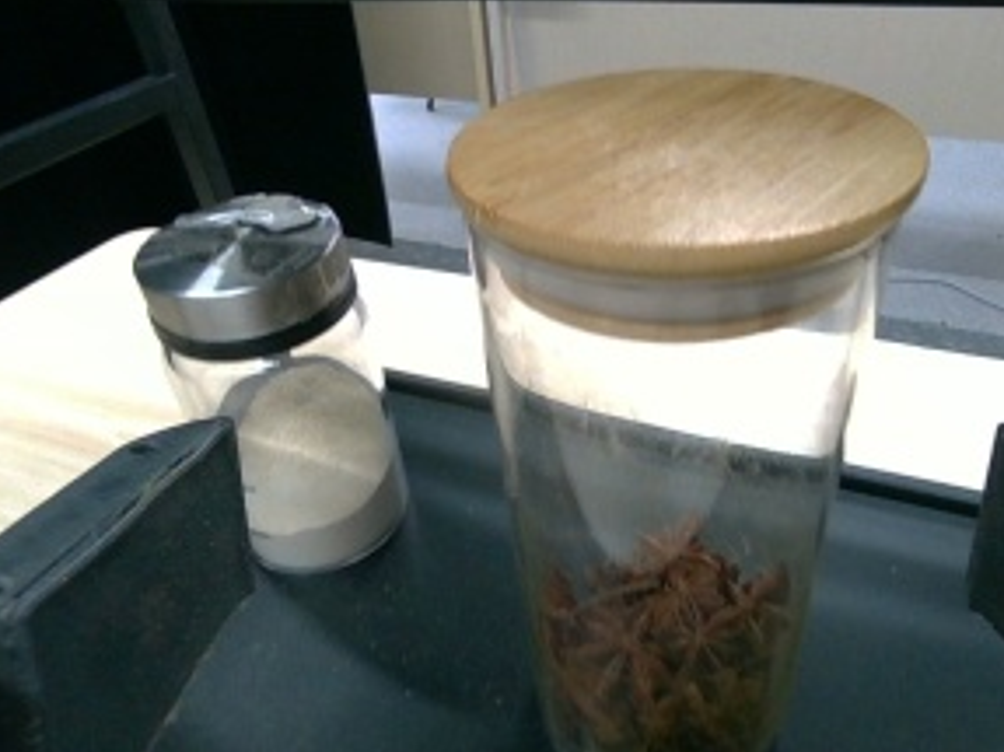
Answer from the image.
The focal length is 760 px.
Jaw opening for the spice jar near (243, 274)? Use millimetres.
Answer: Just about 52 mm.
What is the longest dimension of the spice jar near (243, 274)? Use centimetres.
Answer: I make the spice jar near (243, 274) about 11.6 cm.
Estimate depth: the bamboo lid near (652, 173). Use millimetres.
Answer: Roughly 102 mm from the viewpoint.
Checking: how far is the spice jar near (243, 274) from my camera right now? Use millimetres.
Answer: Around 190 mm.
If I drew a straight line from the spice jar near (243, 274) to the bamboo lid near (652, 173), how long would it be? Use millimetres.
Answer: Roughly 125 mm in a straight line.
